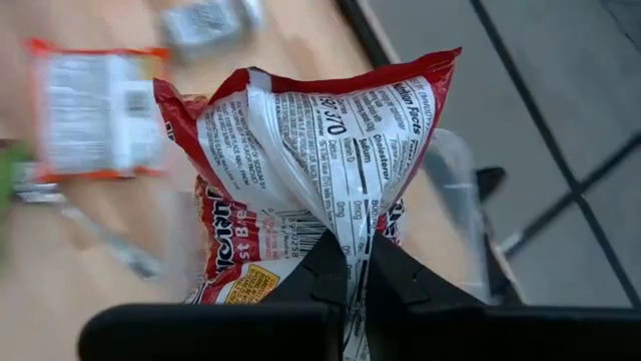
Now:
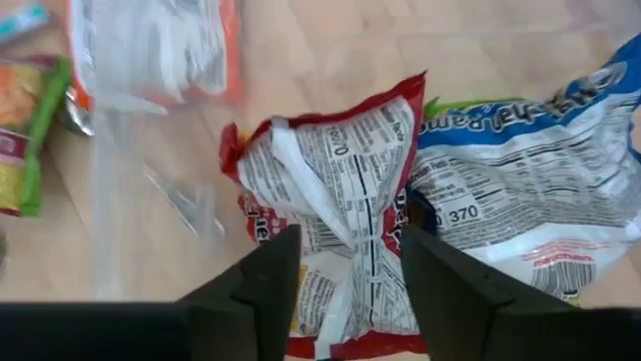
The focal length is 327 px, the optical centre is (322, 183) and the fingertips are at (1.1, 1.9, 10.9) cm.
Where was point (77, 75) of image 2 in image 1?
[43, 152]
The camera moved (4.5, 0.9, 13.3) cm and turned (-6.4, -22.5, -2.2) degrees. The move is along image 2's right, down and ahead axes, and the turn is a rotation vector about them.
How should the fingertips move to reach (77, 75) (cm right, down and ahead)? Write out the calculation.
Same point in image 1: (43, 152)
Lens distortion: small
With the camera's turn undone = (43, 152) rotated by (6.4, 22.5, 2.2) degrees = (215, 118)
Parallax in x = 215 − 77 = 138 px
Pixels from centre = 215 − 322 = -107 px
Depth = (focal length × move right − pixels from centre × move ahead) ÷ parallax = (327 × 4.5 − (-107) × 13.3) ÷ 138 = (1471.5 − (-1423.1)) ÷ 138 = 2894.6 ÷ 138 = 21.0 cm
Right of the camera ≈ -16.0 cm
Down from the camera ≈ -6.9 cm
From the fingertips = (right, down, depth) − fingertips = (-16.0, -6.9, 21.0) − (1.1, 1.9, 10.9) = (-17.1, -8.8, 10.1) cm
Between the fingers? no
